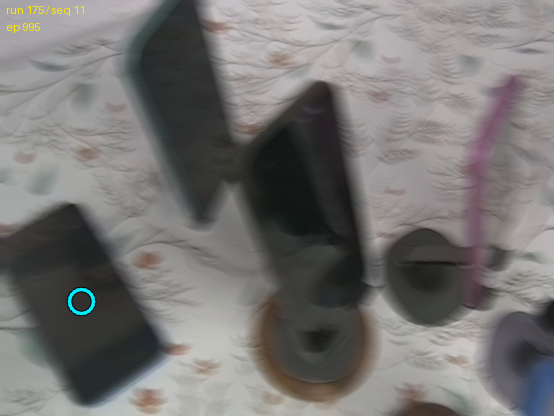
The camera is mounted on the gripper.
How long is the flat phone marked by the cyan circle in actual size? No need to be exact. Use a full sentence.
The real-world length of the flat phone marked by the cyan circle comes to approximately 15 centimeters.
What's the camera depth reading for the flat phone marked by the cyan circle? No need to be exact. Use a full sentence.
The camera is separated from the flat phone marked by the cyan circle by 36 centimeters.
